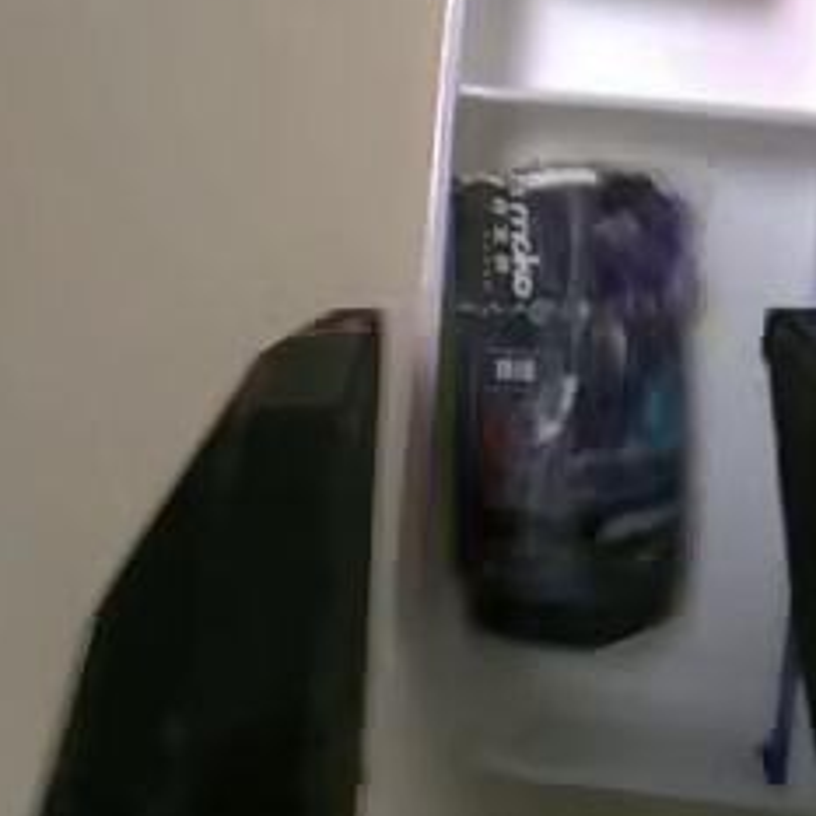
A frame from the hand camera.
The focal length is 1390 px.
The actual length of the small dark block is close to 4 cm.
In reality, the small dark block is 2 cm wide.
